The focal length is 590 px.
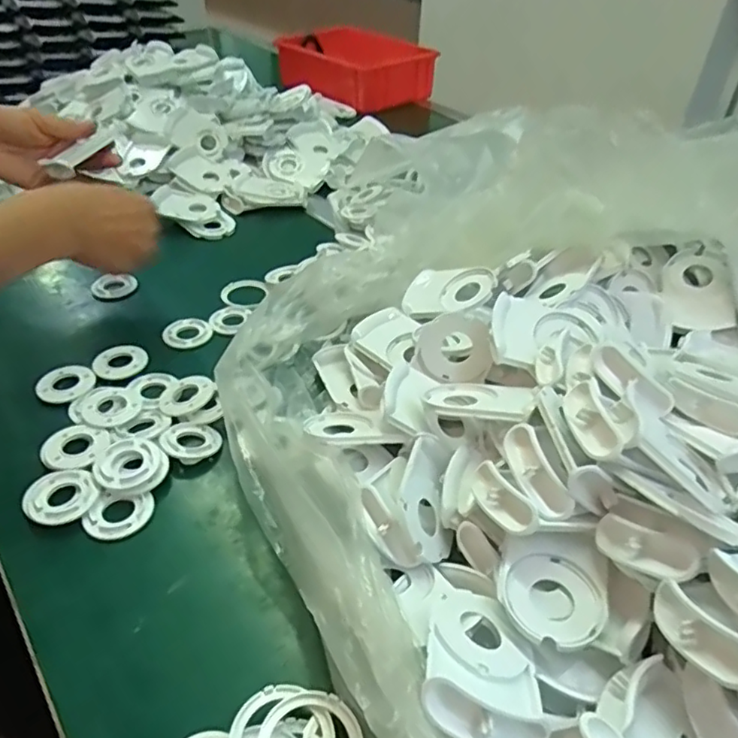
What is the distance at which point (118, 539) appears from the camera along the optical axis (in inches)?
15.19

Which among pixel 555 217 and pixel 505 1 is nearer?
pixel 555 217

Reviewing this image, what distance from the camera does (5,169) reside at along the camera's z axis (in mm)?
597

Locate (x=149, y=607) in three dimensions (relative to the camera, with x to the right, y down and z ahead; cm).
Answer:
(-13.1, 14.2, 35.2)

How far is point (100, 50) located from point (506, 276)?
959mm

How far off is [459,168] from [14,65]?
83.9 centimetres

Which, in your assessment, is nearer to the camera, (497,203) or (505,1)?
(497,203)

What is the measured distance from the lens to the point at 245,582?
1.200 feet

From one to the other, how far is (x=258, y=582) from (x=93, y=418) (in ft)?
0.642

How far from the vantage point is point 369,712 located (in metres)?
0.258

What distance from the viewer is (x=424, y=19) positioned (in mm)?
1656

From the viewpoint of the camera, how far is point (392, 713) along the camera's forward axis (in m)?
0.253

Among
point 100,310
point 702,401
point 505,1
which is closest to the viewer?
point 702,401

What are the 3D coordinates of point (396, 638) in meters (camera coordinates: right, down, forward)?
(0.013, 0.128, 0.280)

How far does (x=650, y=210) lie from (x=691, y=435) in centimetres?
22.6

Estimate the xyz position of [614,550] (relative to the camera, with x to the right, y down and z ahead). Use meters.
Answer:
(0.131, 0.097, 0.314)

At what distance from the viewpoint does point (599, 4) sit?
1.689 meters

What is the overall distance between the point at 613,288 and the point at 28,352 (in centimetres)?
53.2

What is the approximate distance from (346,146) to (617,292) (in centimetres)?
53.1

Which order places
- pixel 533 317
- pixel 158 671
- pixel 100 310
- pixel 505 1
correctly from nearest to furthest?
pixel 158 671 → pixel 533 317 → pixel 100 310 → pixel 505 1

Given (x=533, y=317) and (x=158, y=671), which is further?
(x=533, y=317)

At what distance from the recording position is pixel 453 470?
380mm

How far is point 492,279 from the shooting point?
0.503 m
